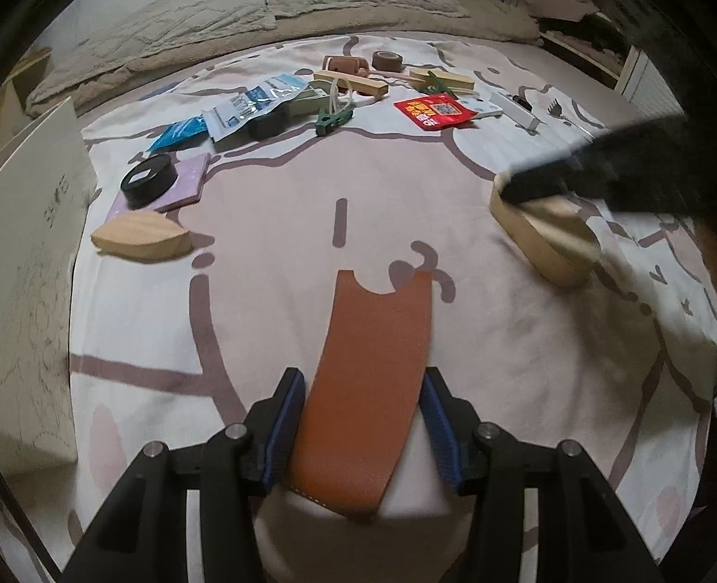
What's the depth of the red packet at pixel [434, 111] in this frame? (in centimetres) Round it.
Answer: 24
Tell me the distance from the camera to the pink patterned bedsheet at pixel [277, 243]. (in centimetres) Round it.
Answer: 15
Determine whether the lilac notebook at pixel [186, 186] is located at a distance greater than 25 centimetres from the camera. (Y/N)
Answer: N.
